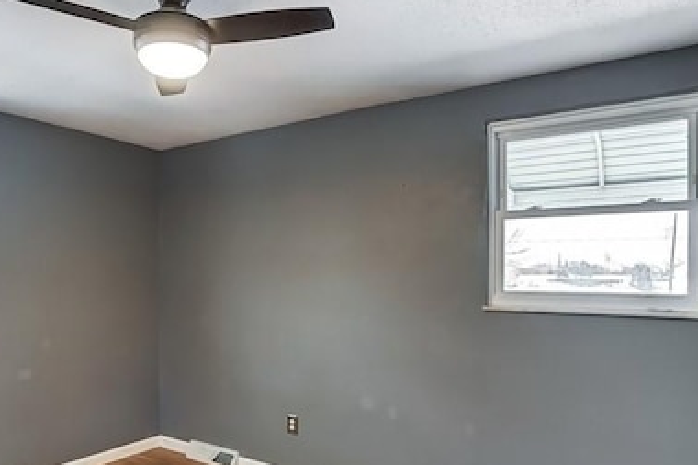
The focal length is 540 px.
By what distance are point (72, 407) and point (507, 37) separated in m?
3.53

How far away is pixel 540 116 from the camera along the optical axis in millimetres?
2912

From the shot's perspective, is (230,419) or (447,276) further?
(230,419)

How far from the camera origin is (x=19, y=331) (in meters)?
3.31

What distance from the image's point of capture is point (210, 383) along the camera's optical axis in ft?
12.9

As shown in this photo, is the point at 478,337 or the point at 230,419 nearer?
the point at 478,337

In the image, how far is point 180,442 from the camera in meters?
4.02

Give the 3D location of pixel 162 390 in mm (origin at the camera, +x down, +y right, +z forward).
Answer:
(1296, -1531, 4187)

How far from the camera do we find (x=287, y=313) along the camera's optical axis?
3.65 metres

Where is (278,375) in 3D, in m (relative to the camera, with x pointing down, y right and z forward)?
(1.00, -0.50, 3.64)

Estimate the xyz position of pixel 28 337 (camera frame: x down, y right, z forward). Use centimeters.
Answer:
(69, -213, 336)

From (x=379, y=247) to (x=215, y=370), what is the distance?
164 cm

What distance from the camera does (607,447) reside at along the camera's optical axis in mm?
2599

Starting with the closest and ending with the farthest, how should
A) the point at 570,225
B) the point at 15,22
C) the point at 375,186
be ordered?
the point at 15,22, the point at 570,225, the point at 375,186

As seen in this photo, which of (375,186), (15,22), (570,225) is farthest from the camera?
(375,186)

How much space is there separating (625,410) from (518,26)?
1.81 meters

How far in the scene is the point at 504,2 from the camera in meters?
2.20

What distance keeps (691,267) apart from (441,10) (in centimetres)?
160

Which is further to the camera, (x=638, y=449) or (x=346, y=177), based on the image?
(x=346, y=177)

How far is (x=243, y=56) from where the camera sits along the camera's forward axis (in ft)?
8.55

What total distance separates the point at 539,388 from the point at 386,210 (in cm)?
132

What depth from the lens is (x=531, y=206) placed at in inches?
116

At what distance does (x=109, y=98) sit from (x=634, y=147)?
2.83 metres
